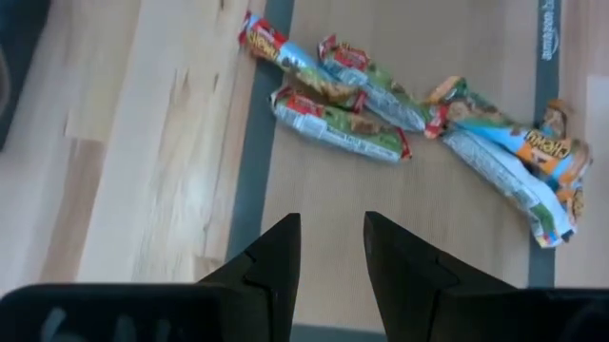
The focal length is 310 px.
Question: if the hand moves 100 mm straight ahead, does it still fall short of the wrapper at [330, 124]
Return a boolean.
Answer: True

